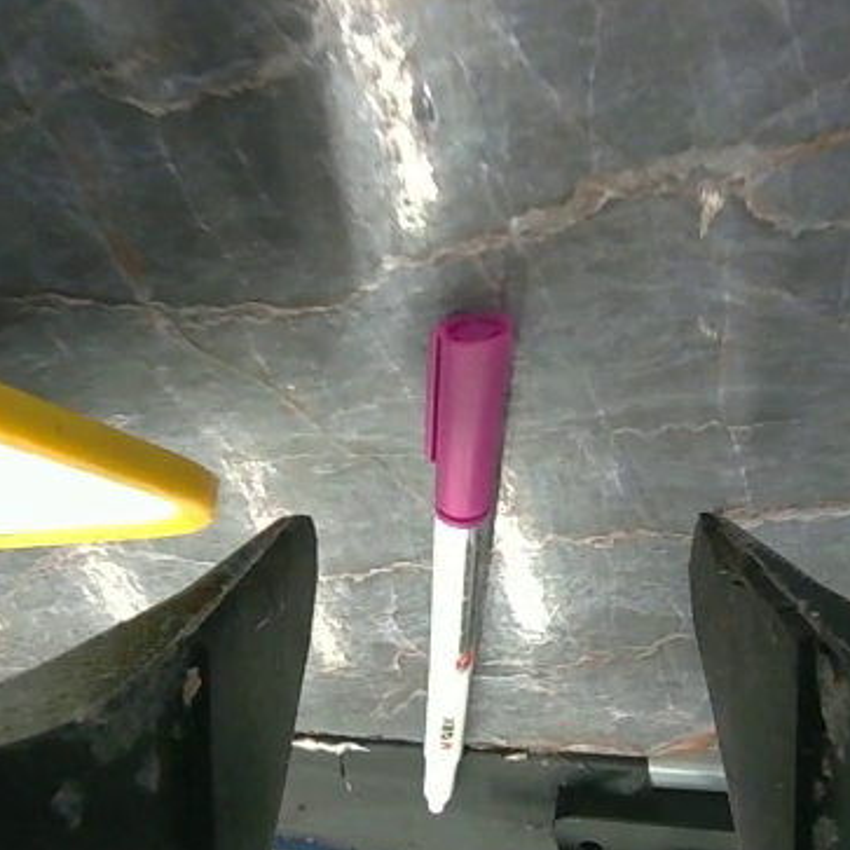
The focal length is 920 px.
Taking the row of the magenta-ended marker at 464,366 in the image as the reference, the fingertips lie below it.
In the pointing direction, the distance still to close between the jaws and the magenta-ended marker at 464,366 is 2.6 centimetres.
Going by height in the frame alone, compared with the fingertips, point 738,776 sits lower.
